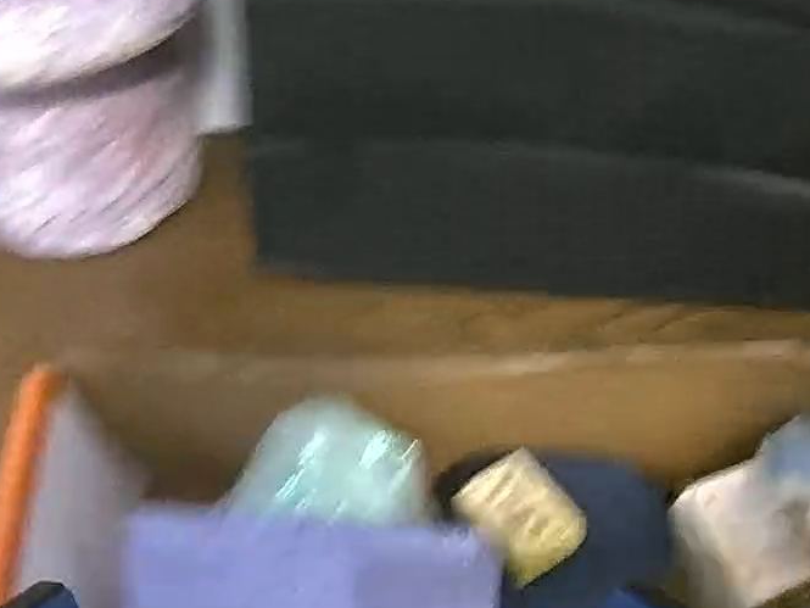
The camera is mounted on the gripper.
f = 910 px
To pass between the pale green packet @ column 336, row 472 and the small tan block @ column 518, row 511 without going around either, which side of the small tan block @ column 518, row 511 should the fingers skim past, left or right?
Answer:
Left
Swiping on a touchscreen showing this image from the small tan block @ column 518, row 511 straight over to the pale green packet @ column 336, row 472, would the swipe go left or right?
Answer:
Left
